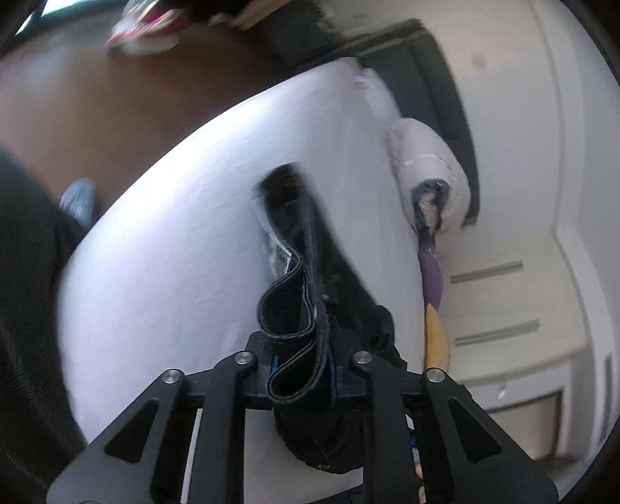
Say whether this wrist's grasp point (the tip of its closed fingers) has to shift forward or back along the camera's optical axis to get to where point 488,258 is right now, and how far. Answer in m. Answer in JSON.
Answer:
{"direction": "forward", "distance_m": 1.998}

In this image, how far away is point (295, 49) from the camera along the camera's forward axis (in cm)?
112.4

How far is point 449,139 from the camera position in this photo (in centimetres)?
149.3

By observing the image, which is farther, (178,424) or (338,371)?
(338,371)

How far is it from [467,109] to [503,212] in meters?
1.086

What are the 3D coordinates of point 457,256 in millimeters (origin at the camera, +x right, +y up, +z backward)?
(1711, -41, -2278)

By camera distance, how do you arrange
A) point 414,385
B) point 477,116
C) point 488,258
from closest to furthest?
1. point 414,385
2. point 477,116
3. point 488,258

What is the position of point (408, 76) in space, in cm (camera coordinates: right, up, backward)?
(75.2, 127.5, -125.4)

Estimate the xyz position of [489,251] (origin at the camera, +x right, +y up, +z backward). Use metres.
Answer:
(2.058, 0.023, -2.065)

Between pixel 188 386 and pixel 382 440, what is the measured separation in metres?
0.061

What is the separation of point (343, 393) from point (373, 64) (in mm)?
1898

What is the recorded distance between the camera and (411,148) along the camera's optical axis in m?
1.008

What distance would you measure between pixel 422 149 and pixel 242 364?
1.202 metres

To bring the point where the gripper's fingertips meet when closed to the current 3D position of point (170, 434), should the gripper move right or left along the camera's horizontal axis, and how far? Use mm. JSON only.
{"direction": "left", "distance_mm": 35}

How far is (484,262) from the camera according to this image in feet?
7.163

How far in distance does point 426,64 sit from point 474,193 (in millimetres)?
1185

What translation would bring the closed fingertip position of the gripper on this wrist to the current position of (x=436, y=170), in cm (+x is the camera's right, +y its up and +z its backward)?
(59.1, 40.2, -77.1)

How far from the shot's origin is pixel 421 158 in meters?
0.953

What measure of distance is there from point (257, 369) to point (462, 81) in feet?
6.881

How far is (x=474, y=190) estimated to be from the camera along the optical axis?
169.1 cm

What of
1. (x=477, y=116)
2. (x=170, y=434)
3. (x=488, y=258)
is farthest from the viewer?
(x=488, y=258)

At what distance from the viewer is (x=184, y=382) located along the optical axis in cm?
6.2

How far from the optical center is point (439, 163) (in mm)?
919

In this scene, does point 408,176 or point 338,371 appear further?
point 408,176

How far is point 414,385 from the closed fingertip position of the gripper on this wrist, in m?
0.076

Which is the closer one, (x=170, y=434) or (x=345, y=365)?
(x=170, y=434)

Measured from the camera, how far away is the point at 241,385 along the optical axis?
0.066 m
